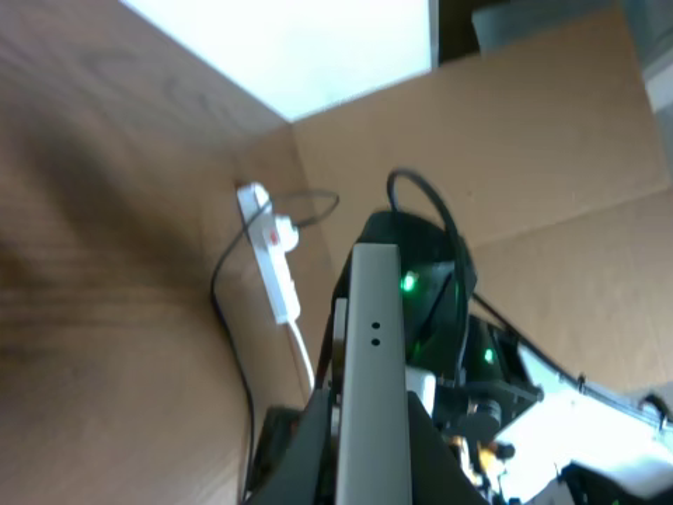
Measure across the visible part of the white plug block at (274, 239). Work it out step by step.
Physical size ≈ 20.8 cm
Edges: (257, 184), (299, 315)
Size in the image = √((299 - 257)² + (315 - 184)²) = 138 px
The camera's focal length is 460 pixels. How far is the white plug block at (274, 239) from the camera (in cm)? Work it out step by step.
Depth = focal length × physical size / size in the image = 460 × 20.8 / 138 = 69.3 cm
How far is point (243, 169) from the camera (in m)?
0.728
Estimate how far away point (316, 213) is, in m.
1.080
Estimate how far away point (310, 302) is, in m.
0.860
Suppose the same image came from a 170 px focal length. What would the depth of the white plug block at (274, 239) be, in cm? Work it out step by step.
Depth = focal length × physical size / size in the image = 170 × 20.8 / 138 = 25.6 cm
